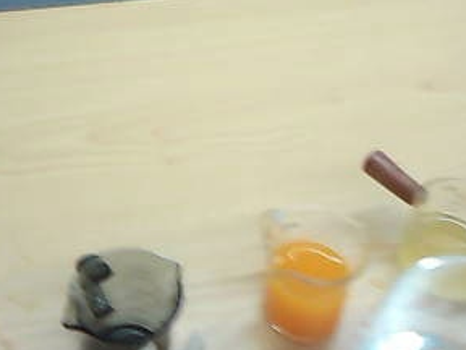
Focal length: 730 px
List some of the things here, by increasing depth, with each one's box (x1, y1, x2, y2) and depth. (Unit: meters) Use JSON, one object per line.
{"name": "glass of orange juice", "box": [262, 207, 367, 344], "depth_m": 0.444}
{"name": "brown wooden handle", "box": [362, 151, 424, 206], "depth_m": 0.509}

